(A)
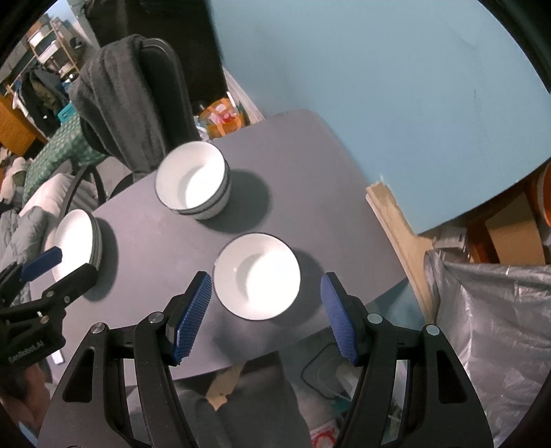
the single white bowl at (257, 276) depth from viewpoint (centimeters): 30.3
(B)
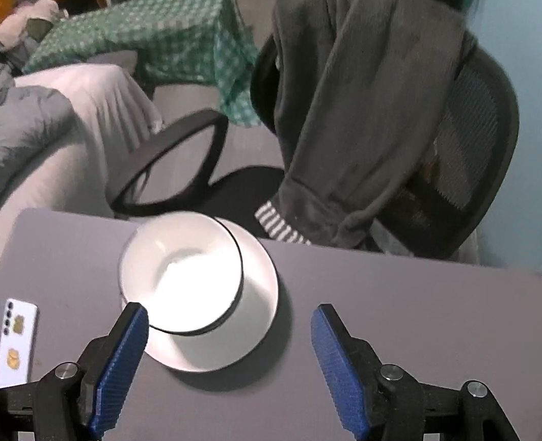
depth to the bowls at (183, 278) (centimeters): 24.6
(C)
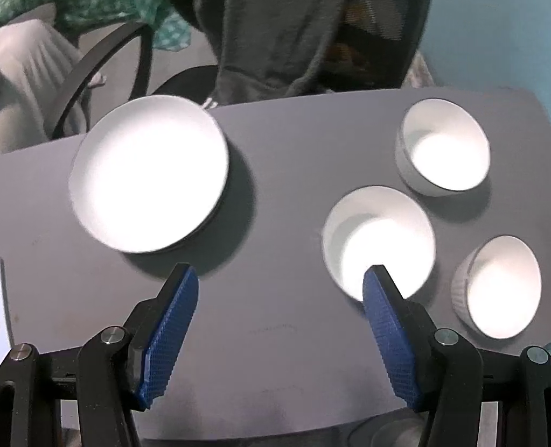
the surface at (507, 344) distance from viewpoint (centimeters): 30.2
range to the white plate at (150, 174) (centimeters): 32.7
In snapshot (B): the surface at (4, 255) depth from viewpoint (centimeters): 35.9
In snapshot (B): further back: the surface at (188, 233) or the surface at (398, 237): surface at (398, 237)
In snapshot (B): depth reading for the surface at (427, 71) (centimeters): 31.1
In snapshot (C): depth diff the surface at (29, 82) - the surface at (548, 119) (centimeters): 35.3
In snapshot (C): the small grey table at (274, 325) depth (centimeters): 31.0
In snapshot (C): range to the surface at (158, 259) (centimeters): 32.1
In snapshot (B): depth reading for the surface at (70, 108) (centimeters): 71.6
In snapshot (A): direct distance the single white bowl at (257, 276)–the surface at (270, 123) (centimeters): 29.0
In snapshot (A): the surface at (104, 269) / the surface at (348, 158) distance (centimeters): 51.6
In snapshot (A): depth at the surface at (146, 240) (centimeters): 33.3
